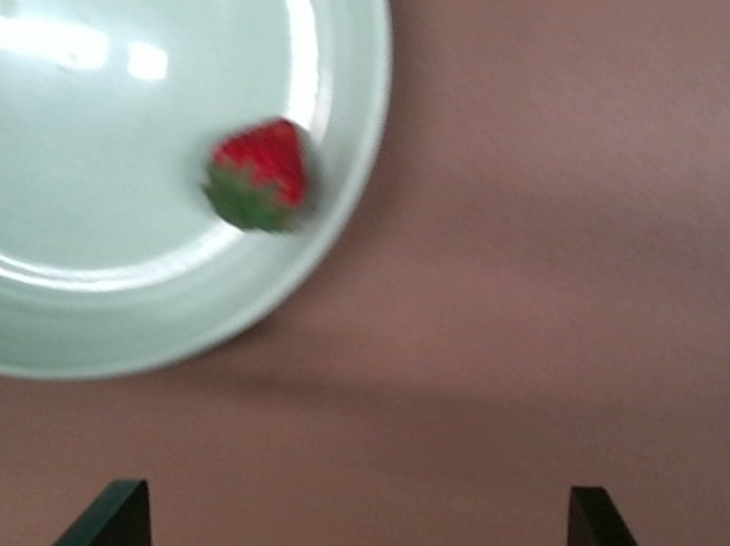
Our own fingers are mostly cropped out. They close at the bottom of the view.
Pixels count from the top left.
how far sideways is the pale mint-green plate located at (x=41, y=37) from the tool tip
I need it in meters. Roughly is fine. 0.10 meters to the left
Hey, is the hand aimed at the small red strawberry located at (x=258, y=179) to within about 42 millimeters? Nope
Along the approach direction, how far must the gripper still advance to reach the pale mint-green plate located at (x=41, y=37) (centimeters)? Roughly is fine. 7 centimeters
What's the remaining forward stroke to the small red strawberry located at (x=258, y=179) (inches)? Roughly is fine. 2 inches
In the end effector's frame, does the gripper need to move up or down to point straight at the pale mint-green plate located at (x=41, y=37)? Up
